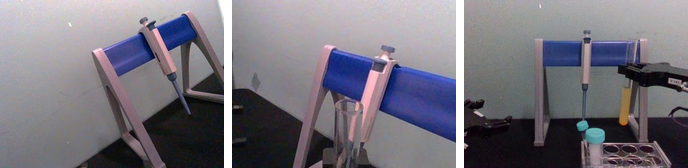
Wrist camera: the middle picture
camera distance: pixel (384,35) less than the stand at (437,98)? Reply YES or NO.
NO.
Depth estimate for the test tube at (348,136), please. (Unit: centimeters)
13.4
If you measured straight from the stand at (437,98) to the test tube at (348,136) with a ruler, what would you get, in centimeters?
17.2
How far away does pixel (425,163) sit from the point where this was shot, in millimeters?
425
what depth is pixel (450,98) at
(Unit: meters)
0.258
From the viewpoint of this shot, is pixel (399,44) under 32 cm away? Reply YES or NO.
NO.
